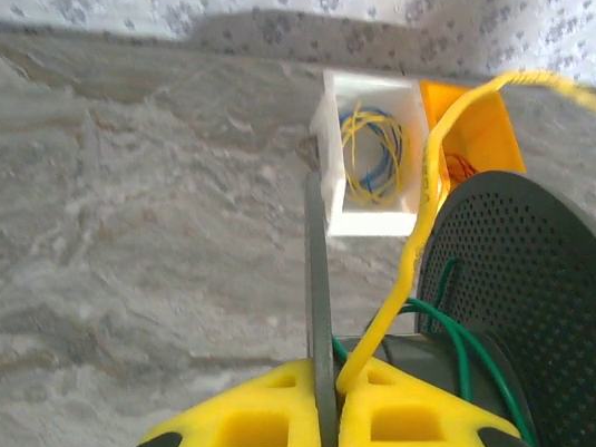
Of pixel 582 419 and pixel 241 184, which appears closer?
pixel 582 419

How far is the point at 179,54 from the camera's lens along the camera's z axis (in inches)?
21.52

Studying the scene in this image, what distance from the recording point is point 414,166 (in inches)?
19.90

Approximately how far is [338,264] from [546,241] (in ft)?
1.22

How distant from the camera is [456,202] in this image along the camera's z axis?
0.572 feet

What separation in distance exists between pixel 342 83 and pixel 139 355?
35.7cm

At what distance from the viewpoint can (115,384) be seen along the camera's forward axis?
40.0cm

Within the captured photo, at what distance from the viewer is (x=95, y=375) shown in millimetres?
399

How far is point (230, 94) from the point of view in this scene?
54.3 centimetres

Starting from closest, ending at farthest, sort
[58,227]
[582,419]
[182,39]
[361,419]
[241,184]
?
[361,419]
[582,419]
[58,227]
[241,184]
[182,39]

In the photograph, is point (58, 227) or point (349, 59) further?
point (349, 59)

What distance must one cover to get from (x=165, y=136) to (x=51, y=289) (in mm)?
198

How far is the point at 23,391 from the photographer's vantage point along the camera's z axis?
1.252 feet

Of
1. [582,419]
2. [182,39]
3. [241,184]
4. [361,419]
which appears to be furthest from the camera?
[182,39]

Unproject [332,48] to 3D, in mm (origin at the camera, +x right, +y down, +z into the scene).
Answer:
(48, -242, 598)

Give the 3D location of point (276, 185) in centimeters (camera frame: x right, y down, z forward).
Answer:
(-2.4, -4.4, 51.2)

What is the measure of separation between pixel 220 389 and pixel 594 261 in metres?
0.38

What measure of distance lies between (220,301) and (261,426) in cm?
38.5

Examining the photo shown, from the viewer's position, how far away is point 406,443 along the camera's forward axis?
0.06 metres

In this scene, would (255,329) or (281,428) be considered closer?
(281,428)

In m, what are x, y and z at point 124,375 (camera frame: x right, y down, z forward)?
(-0.158, 0.138, 0.404)

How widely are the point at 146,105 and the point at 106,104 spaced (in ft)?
0.14

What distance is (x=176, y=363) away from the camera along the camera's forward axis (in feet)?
1.37
